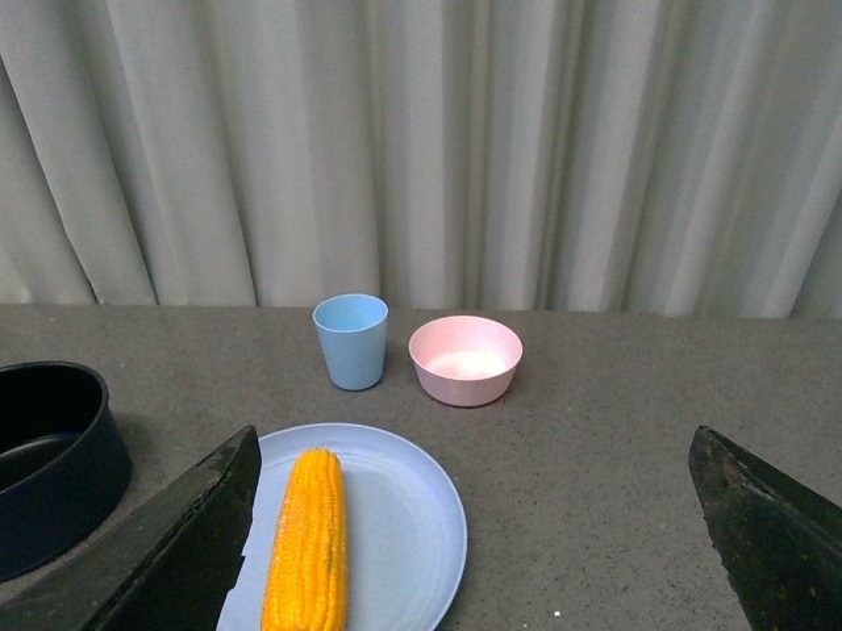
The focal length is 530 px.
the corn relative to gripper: 8.5 cm left; 22.7 cm down; 14.7 cm forward
